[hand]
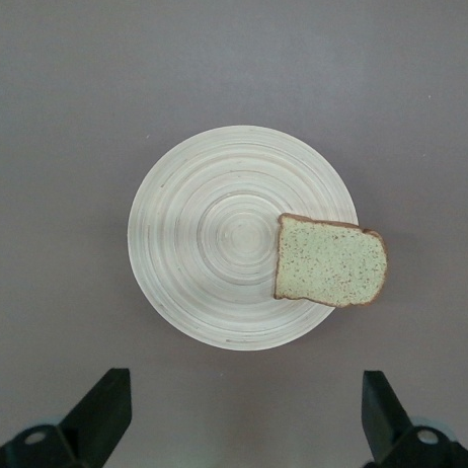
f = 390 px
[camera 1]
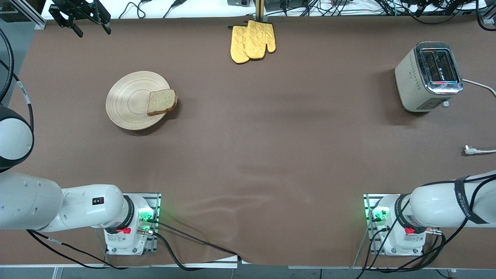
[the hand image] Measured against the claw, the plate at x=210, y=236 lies left.
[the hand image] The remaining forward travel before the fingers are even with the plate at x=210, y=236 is 37 cm.
